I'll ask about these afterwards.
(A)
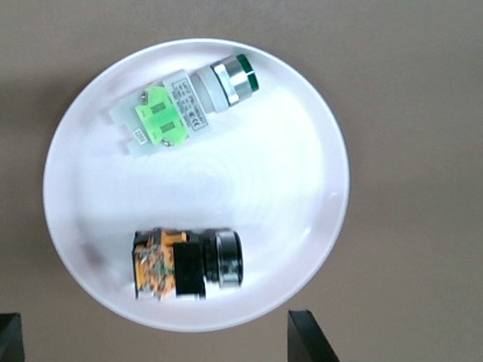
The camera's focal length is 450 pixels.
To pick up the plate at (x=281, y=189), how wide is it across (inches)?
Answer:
7.2
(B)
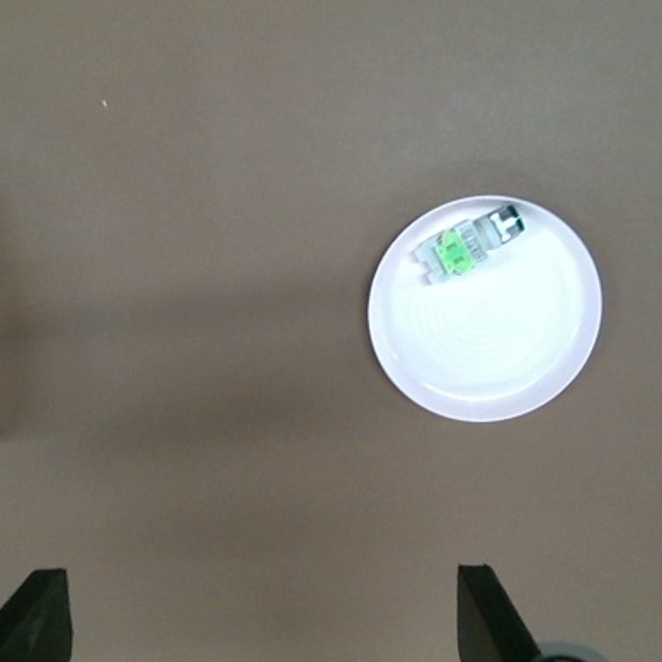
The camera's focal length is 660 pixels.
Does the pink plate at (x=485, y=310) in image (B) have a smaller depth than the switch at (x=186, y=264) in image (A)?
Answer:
nope
